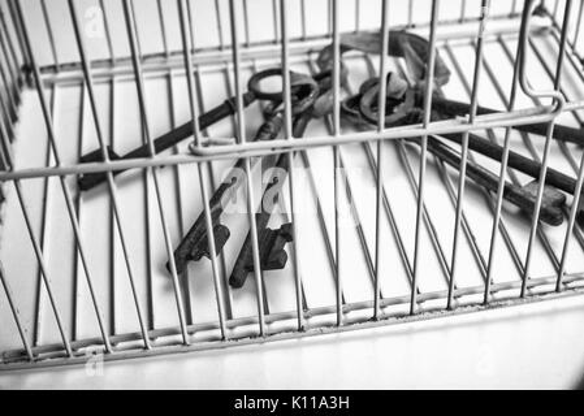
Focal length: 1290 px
(1) Distance, the spot at pixel 337,356 to the rusty key seen at 160,141, in cm? Round it. Number only.
Solution: 13
(2) What is the depth value of the rusty key seen at 160,141, in cm? Round it. Number only.
Solution: 56
(3) distance from camera to the spot at pixel 7,346, in cm? Round it. Number only.
Solution: 50
(4) What's the distance from my viewpoint to the spot at pixel 472,284, in cm? Round it. Number only.
Solution: 51
(5) What's the distance from my viewpoint to the spot at pixel 467,230, in cm? Round it. Number only.
Solution: 53
(6) how far is it the spot at pixel 467,230 to the spot at pixel 7,346
Answer in cm. Round it. Number only.
Solution: 19
(7) distance from camera to the spot at pixel 337,356, in cm? Round it. Number only.
Solution: 49
